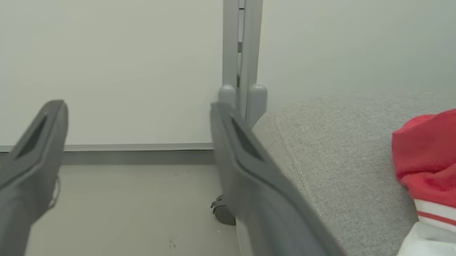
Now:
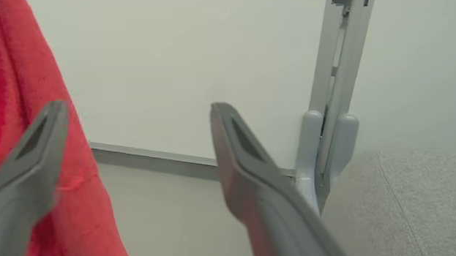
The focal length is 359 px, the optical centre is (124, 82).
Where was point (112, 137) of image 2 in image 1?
hidden
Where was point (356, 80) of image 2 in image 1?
[259, 52]
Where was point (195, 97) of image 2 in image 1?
[122, 85]
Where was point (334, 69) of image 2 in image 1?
[239, 44]
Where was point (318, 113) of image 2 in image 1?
[231, 87]
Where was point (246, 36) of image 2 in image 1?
[157, 22]
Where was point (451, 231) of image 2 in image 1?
[331, 173]
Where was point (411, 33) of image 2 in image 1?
[300, 4]
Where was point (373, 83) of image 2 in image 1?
[274, 52]
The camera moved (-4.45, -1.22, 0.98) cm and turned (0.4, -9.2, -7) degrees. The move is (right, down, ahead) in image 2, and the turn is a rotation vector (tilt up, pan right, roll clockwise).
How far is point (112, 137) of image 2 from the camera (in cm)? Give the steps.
Same point in image 1: hidden, so can't triangulate
Estimated depth ~ 95.5 cm
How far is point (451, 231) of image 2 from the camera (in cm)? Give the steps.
Same point in image 1: (331, 173)
Lens distortion: too large to triangulate
Estimated depth ~ 31.8 cm
